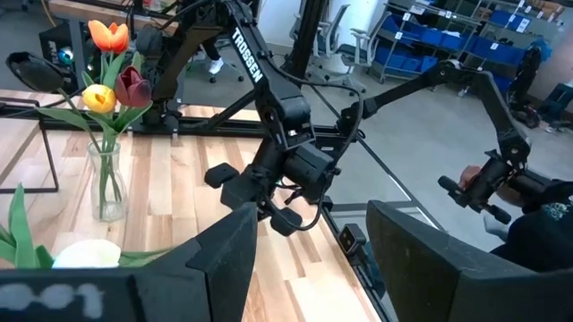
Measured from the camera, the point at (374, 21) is 3970 millimetres away.
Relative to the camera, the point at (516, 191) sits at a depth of 526 millimetres.
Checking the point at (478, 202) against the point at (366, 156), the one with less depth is the point at (478, 202).
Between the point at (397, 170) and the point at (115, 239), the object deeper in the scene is the point at (397, 170).
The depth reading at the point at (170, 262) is 62 millimetres.
